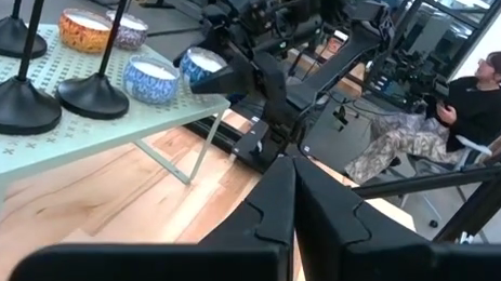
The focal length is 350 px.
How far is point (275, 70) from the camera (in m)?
0.52
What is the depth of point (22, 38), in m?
0.39
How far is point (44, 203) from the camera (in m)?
0.45
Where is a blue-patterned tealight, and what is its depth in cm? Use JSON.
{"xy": [149, 75], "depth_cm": 43.4}
